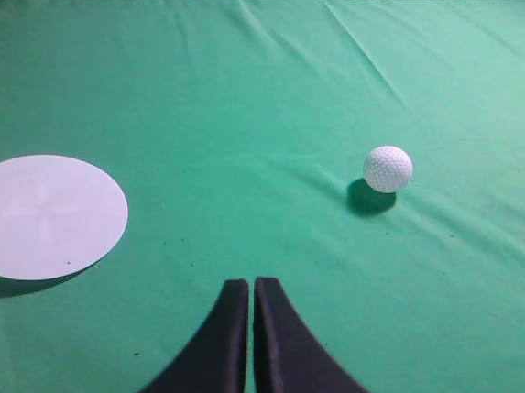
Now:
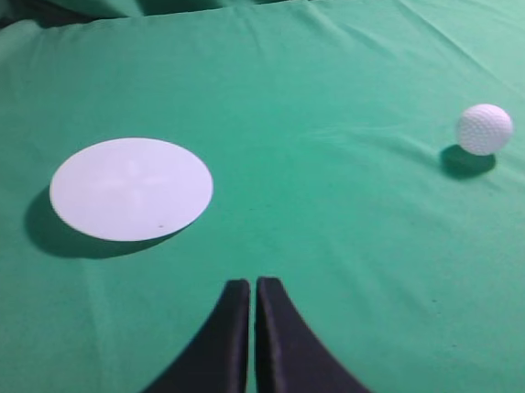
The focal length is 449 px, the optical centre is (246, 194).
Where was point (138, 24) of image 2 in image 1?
[58, 5]
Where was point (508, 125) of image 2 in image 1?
[409, 169]
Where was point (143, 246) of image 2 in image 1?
[48, 285]
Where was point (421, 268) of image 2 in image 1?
[319, 311]
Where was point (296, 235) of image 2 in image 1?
[207, 274]
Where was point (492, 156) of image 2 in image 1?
[393, 194]
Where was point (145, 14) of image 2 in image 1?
out of view
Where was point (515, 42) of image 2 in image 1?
[428, 68]
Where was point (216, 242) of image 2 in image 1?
[127, 280]
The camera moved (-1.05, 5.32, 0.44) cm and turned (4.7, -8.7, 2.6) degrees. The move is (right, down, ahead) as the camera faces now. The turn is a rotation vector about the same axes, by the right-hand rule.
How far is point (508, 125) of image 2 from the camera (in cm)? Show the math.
Same point in image 1: (409, 169)
Lens distortion: small
Without the rotation = (409, 169) rotated by (-4.7, 8.7, -2.6) degrees = (490, 196)
Shift in y = 196 − 125 = 71 px
Pixels from centre = 196 − 194 = 2 px
Depth = (focal length × move down − pixels from centre × move ahead) ÷ shift = (449 × 5.32 − 2 × 0.44) ÷ 71 = (2388.68 − 0.88) ÷ 71 = 2387.8 ÷ 71 = 33.6 cm
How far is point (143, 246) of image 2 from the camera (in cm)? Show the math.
Same point in image 1: (48, 285)
Lens distortion: small
Without the rotation = (48, 285) rotated by (-4.7, 8.7, -2.6) degrees = (127, 325)
Shift in y = 325 − 246 = 79 px
Pixels from centre = 325 − 194 = 131 px
Depth = (focal length × move down − pixels from centre × move ahead) ÷ shift = (449 × 5.32 − 131 × 0.44) ÷ 79 = (2388.68 − 57.64) ÷ 79 = 2331.04 ÷ 79 = 29.5 cm
